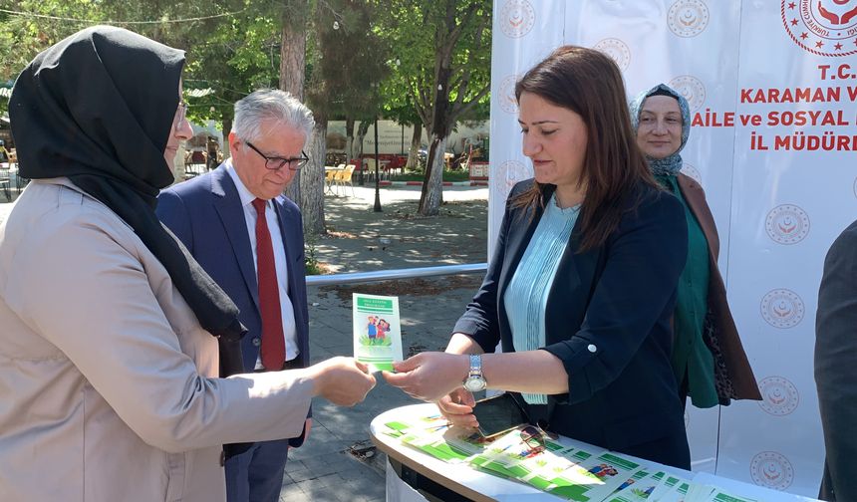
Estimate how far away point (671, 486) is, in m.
1.740
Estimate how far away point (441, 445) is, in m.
2.016
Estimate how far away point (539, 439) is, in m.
2.016
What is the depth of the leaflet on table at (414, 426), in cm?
216.6
